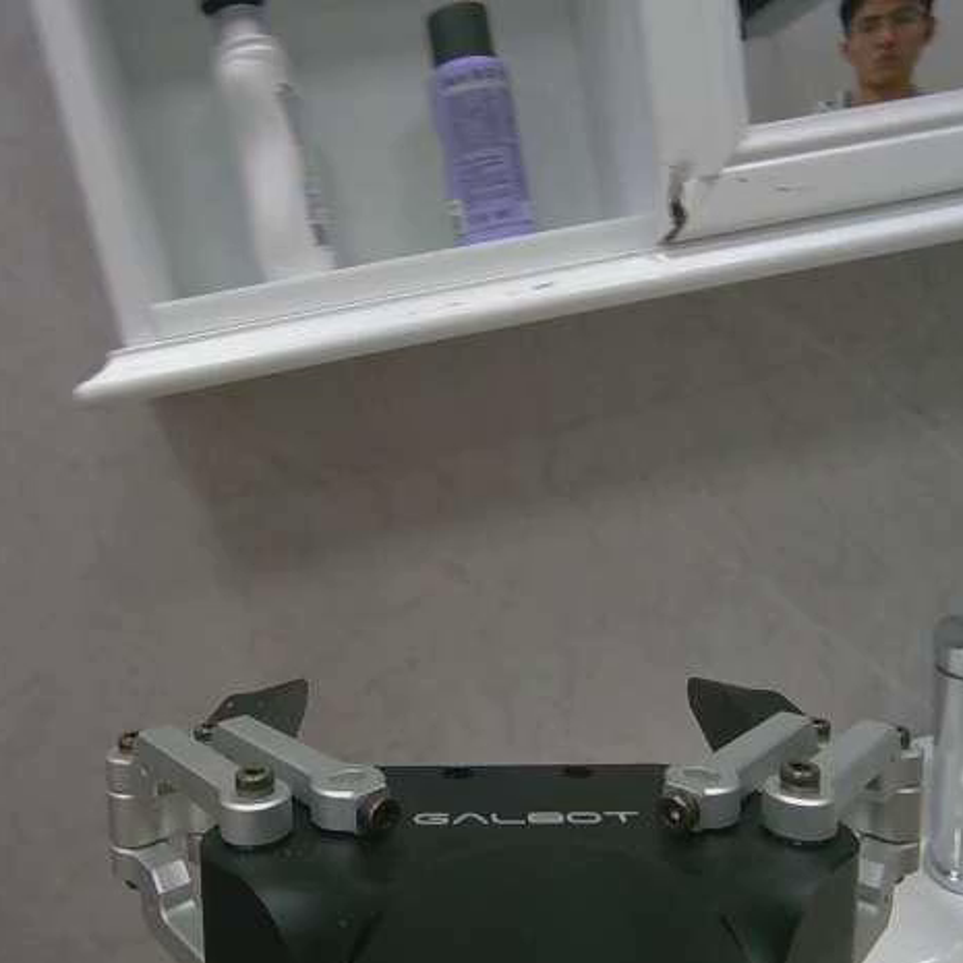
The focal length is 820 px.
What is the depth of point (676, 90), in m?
0.40
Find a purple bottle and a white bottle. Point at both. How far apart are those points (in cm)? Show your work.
Purple bottle: at (469, 88), depth ≈ 41.5 cm
White bottle: at (280, 185), depth ≈ 41.4 cm
Gap in the image plane ≈ 10.8 cm
Depth gap = 41.5 − 41.4 = 0.1 cm
Total distance = √(gap in the image plane² + depth gap²) = √(10.8² + 0.1²) = 10.8 cm
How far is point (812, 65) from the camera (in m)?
0.44
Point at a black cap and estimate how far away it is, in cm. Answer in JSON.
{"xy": [460, 40], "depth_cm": 41.7}
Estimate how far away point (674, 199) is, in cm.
40.4
